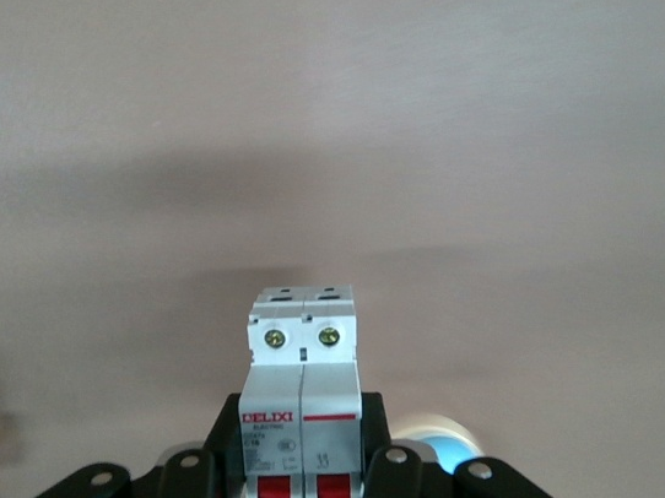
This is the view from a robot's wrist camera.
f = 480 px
Along the camera's viewing axis, the circuit breaker at pixel x=303, y=390 is 14.4cm out.
Along the camera's viewing axis, the spot at pixel x=174, y=286 is 26.3cm out.
Along the camera's viewing axis, the spot at pixel x=603, y=86 is 23.8cm out.
Along the camera's viewing axis, the spot at pixel x=203, y=201 is 25.1cm out.
Along the camera's viewing axis, the spot at pixel x=444, y=150 is 24.5cm out.
